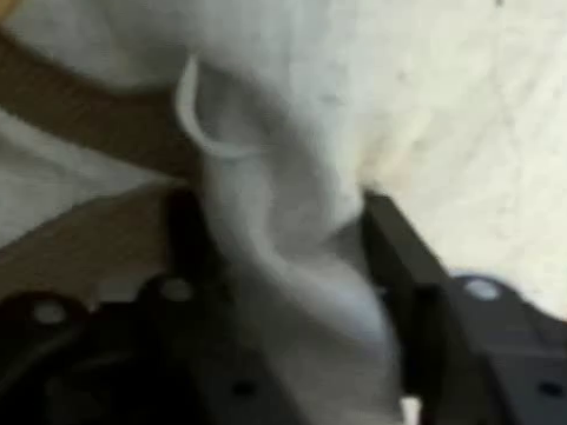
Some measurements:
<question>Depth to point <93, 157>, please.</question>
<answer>14.9 centimetres</answer>
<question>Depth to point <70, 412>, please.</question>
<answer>11.6 centimetres</answer>
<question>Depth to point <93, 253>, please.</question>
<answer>15.5 centimetres</answer>
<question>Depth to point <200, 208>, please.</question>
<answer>14.9 centimetres</answer>
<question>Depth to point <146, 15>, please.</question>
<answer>13.1 centimetres</answer>
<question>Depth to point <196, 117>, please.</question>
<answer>13.8 centimetres</answer>
